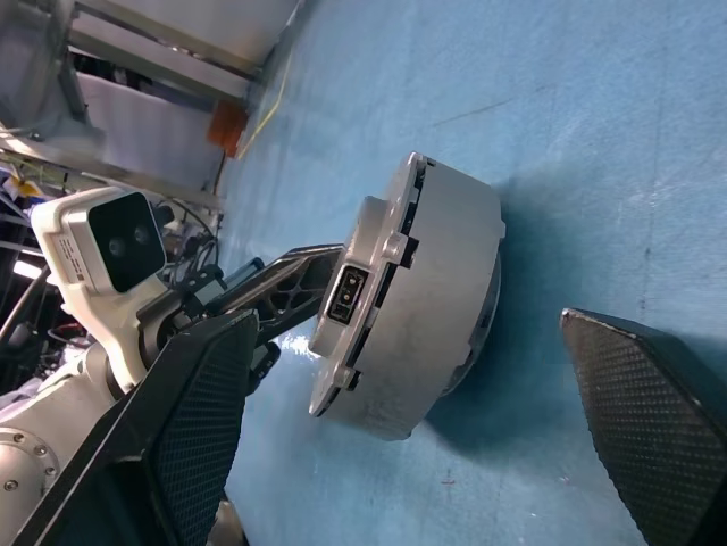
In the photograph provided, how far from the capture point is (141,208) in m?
0.20

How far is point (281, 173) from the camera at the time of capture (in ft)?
1.77

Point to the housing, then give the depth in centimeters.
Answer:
(437, 308), 11.5 centimeters

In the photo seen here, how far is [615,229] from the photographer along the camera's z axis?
0.12 meters

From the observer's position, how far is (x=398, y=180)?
133mm

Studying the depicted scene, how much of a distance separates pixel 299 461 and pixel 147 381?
0.23 m

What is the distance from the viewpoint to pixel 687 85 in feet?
0.35

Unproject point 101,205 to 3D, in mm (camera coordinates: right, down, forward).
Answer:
(-105, -29, 182)

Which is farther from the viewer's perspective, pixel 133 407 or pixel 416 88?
pixel 416 88

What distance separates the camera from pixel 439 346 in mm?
117

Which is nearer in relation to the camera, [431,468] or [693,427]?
[693,427]

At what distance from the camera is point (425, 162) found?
127 mm

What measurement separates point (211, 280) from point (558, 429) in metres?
0.15

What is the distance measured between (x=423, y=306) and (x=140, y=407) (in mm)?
70

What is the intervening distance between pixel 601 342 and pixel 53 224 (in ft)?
0.62

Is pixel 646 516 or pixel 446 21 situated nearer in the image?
pixel 646 516

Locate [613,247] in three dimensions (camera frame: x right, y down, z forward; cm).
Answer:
(6.6, -0.8, 11.5)

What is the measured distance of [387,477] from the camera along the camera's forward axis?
0.18 m
